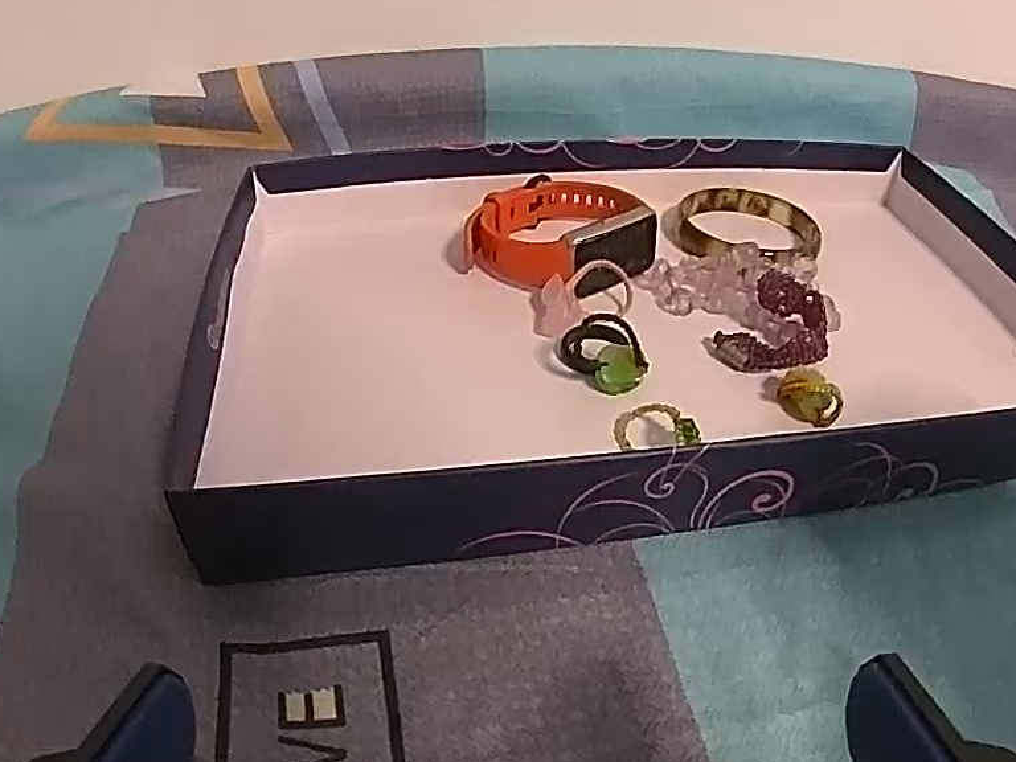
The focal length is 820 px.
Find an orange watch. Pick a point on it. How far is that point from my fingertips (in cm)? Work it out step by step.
Where the fingertips would meet: pixel (516, 650), depth ≈ 13.1 cm
Orange watch: pixel (617, 226), depth ≈ 27.2 cm
Forward = object depth - fingertip depth = 27.2 - 13.1 = 14.1 cm
Right of the fingertips ≈ 3.4 cm
Down from the fingertips ≈ -10.7 cm
Total distance = sqrt(forward^2 + right^2 + down^2) = sqrt(14.1^2 + 3.4^2 + (-10.7)^2) = 18.0 cm
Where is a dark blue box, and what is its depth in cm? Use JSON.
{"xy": [367, 369], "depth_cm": 25.0}
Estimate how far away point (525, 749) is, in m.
0.160
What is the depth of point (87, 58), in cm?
34.7
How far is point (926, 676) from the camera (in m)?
0.171
